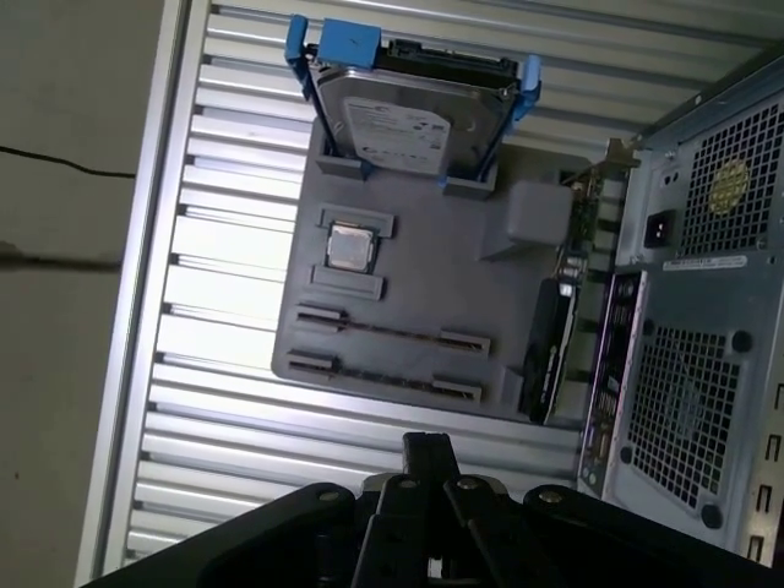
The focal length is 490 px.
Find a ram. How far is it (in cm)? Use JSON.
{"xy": [388, 330], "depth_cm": 36.8}
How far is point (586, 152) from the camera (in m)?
0.37
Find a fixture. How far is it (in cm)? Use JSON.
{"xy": [491, 295], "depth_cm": 36.7}
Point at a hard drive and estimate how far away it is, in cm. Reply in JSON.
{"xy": [412, 115], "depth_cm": 25.8}
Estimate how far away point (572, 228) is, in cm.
31.0
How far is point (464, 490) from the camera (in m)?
0.10
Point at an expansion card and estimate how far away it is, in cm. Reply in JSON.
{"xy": [545, 349], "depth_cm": 30.0}
